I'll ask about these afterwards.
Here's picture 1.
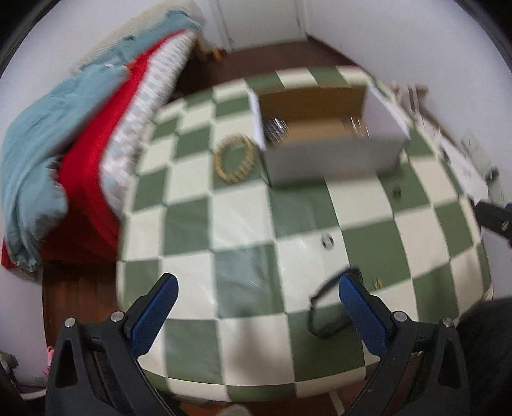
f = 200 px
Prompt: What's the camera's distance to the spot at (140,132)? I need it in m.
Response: about 0.408 metres

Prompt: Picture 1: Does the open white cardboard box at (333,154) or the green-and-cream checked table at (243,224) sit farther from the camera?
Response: the green-and-cream checked table

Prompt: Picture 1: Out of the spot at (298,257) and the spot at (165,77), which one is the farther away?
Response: the spot at (165,77)

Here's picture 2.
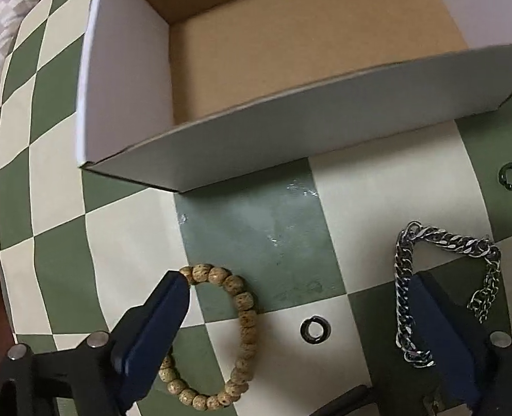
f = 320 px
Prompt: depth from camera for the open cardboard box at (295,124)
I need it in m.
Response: about 0.107 metres

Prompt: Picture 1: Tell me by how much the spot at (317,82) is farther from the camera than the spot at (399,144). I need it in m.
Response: about 0.163 metres

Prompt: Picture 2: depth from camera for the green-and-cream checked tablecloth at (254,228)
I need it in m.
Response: about 0.156 metres

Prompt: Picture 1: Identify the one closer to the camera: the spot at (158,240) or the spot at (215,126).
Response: the spot at (158,240)

